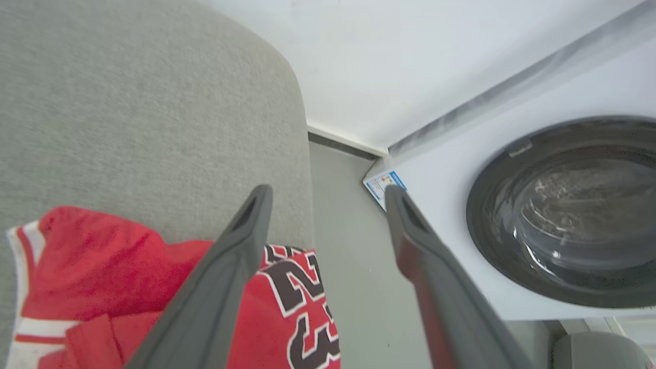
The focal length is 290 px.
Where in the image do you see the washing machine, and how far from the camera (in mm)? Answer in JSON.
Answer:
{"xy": [583, 208], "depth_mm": 581}

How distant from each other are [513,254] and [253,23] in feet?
2.574

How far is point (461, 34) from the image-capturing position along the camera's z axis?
0.514 metres

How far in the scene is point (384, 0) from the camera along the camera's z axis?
456mm

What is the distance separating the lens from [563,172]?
553 mm

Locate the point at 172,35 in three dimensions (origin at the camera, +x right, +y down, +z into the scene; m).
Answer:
(-0.148, -0.141, 0.261)

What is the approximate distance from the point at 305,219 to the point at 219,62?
183 millimetres

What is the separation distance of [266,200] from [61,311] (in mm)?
125

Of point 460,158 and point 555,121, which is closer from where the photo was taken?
point 555,121

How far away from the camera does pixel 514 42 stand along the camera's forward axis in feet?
1.738

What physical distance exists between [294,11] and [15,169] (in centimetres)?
43.6

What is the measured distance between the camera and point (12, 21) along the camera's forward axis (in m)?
0.176

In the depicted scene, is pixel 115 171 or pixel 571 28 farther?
pixel 571 28

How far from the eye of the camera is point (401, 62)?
0.566 m

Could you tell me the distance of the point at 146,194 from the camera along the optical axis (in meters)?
0.194

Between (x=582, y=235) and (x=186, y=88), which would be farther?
(x=582, y=235)

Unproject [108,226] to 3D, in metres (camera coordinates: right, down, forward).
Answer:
(-0.114, 0.022, 0.145)

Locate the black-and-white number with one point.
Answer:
(303, 303)

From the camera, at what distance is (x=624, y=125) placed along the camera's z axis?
460mm
